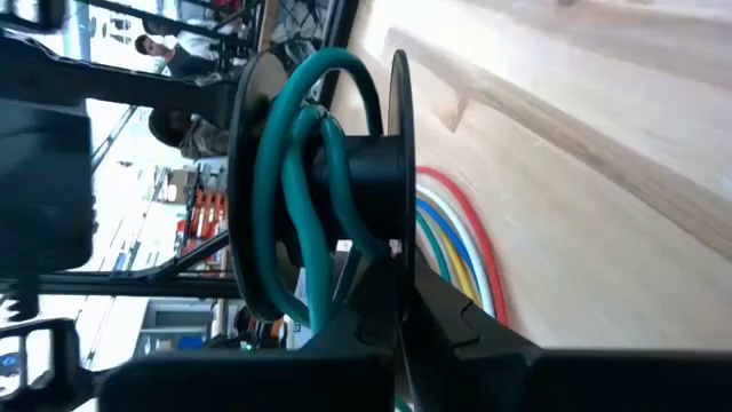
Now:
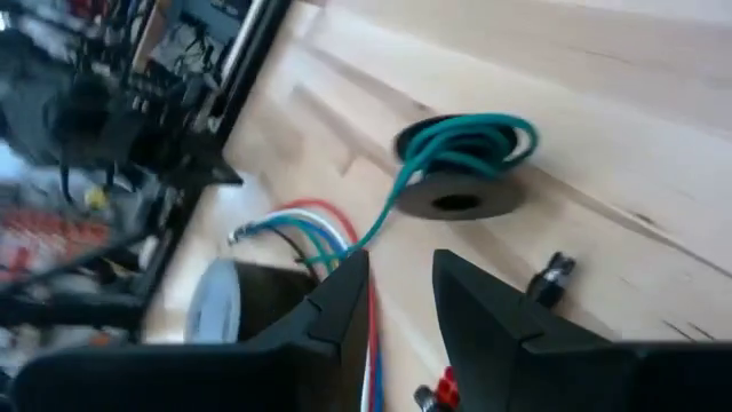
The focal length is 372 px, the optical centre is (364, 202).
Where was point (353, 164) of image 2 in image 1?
[466, 112]
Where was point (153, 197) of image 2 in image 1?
hidden
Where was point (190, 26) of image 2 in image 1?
[302, 3]
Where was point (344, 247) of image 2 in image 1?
[459, 228]
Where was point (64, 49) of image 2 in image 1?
[209, 51]
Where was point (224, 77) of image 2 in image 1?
[322, 37]
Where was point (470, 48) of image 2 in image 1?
out of view
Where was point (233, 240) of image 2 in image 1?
hidden
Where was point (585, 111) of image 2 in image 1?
out of view
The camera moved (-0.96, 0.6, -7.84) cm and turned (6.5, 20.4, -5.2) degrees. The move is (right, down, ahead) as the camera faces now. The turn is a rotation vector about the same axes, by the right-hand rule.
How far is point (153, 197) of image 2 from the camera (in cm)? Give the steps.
Same point in image 1: hidden, so can't triangulate
Estimated depth ≈ 43.6 cm
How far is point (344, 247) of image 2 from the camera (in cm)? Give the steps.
Same point in image 1: (459, 228)
Lens distortion: small
Without the rotation = (459, 228) rotated by (-6.5, -20.4, 5.2) degrees = (320, 273)
Parallax in y = 273 − 247 = 26 px
Pixels from centre = 273 − 202 = 71 px
Depth = (focal length × move down − pixels from centre × move ahead) ÷ parallax = (372 × 0.6 − 71 × (-7.84)) ÷ 26 = (223.2 − (-556.64)) ÷ 26 = 779.84 ÷ 26 = 30.0 cm
